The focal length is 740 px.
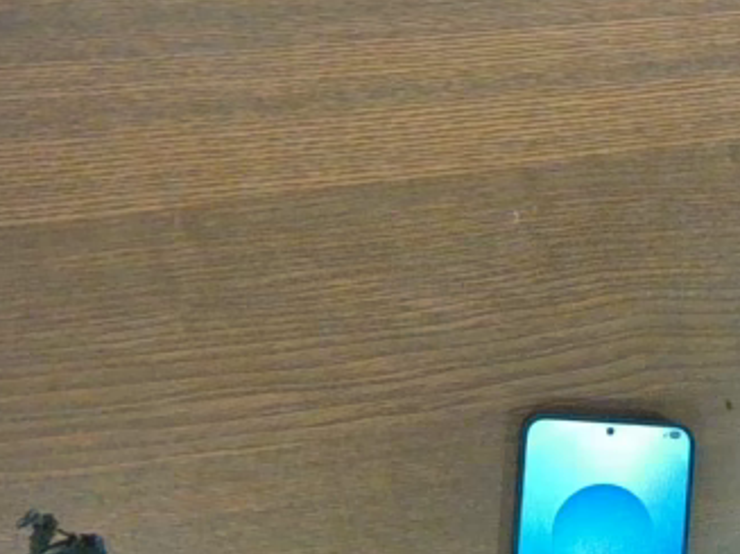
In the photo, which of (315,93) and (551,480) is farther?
(315,93)

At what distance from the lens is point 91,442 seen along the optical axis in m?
0.316

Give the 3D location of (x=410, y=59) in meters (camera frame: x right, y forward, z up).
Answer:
(0.019, 0.330, 0.095)

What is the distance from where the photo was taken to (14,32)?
1.091ft

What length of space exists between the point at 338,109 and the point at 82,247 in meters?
0.121

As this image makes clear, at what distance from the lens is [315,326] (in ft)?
1.048

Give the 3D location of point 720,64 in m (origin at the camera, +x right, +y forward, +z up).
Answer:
(0.162, 0.328, 0.099)

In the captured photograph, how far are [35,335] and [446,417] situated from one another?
0.174m

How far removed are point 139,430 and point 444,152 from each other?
6.90 inches

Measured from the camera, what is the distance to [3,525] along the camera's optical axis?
12.32 inches

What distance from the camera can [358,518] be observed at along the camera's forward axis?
1.021 ft

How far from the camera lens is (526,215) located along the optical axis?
32.3 cm

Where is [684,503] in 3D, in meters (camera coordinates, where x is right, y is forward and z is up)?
(0.137, 0.300, -0.098)

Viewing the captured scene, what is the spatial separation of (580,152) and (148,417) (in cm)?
21.9

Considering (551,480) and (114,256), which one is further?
(114,256)

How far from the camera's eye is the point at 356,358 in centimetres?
31.8

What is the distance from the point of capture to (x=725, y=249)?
320 mm

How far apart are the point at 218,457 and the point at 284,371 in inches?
1.77

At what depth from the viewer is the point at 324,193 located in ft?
1.066

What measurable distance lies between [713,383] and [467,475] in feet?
0.393
